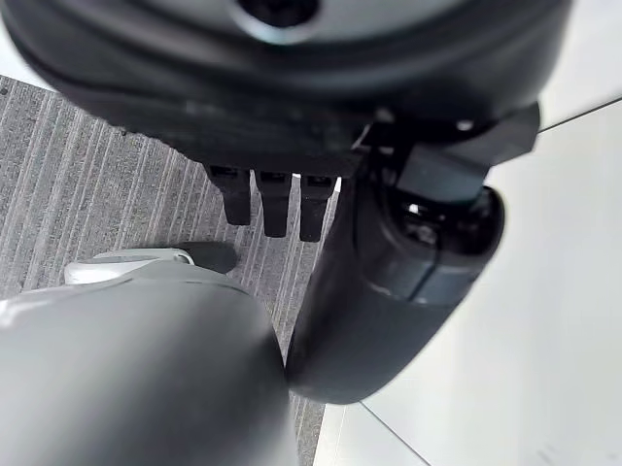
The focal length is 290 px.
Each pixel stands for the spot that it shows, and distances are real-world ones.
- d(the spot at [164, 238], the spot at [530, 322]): 61 cm.
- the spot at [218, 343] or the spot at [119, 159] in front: The spot at [218, 343].
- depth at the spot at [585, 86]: 28 cm.
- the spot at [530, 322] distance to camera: 30 cm.
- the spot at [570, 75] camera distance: 27 cm.
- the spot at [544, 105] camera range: 32 cm.
